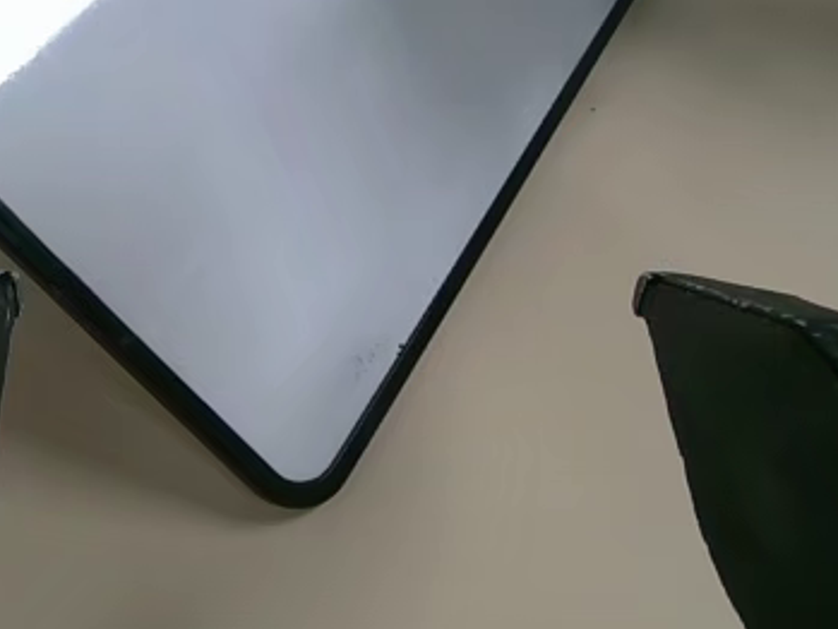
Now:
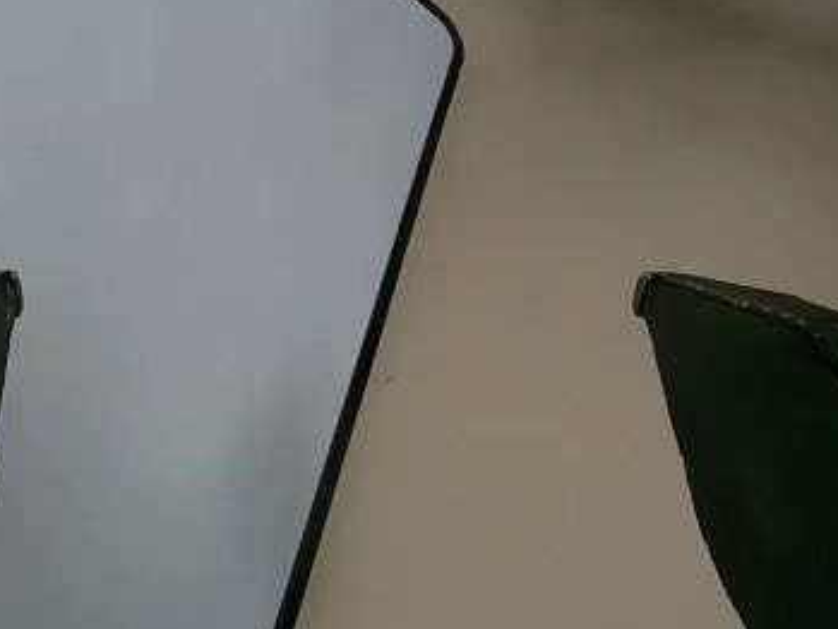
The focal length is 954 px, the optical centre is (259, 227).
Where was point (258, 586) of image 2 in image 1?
[438, 248]
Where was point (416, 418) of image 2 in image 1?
[602, 158]
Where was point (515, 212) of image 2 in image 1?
[731, 5]
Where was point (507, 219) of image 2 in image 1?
[722, 10]
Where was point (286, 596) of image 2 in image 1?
[461, 265]
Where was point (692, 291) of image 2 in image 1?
on the gripper
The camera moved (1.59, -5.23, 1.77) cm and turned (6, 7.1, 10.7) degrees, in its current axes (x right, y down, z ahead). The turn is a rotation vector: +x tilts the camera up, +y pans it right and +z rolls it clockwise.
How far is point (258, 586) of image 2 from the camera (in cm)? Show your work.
Same point in image 1: (438, 248)
Lens distortion: small
With the camera's turn undone = (438, 248) rotated by (-6, -7.1, -10.7) degrees = (329, 325)
Parallax in y = 325 - 586 = -261 px
Pixels from centre = 325 - 227 = 98 px
Depth = (focal length · move down - pixels from centre · move ahead) / parallax = (954 · (-5.23) - 98 · 1.77) / (-261) = (-4989.42 - 173.46) / (-261) = -5162.88 / (-261) = 19.8 cm
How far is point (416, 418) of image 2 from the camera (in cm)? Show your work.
Same point in image 1: (602, 158)
Lens distortion: small
With the camera's turn undone = (602, 158) rotated by (-6, -7.1, -10.7) degrees = (464, 209)
Parallax in y = 209 - 418 = -209 px
Pixels from centre = 209 - 227 = -18 px
Depth = (focal length · move down - pixels from centre · move ahead) / parallax = (954 · (-5.23) - (-18) · 1.77) / (-209) = (-4989.42 - (-31.86)) / (-209) = -4957.56 / (-209) = 23.7 cm
